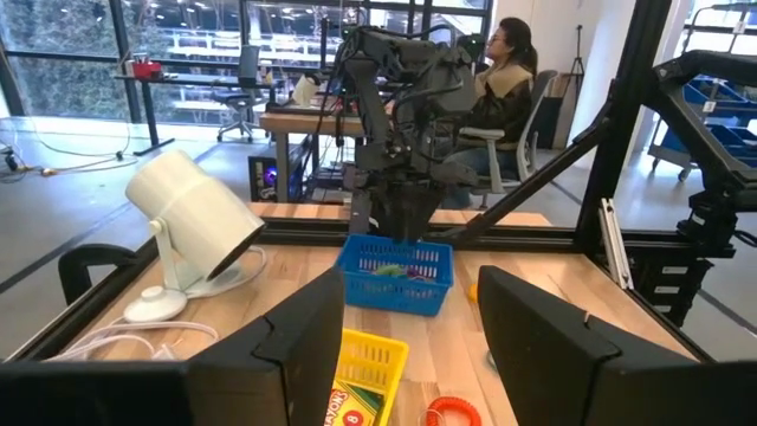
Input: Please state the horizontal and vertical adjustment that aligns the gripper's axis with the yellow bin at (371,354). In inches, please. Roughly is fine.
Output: 1 left / 8 down
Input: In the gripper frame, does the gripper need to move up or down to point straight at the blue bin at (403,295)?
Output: down
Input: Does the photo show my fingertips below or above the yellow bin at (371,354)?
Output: above
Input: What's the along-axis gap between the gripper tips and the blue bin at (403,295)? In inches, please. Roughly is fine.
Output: 13
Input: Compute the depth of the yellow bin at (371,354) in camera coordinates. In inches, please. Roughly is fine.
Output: 15
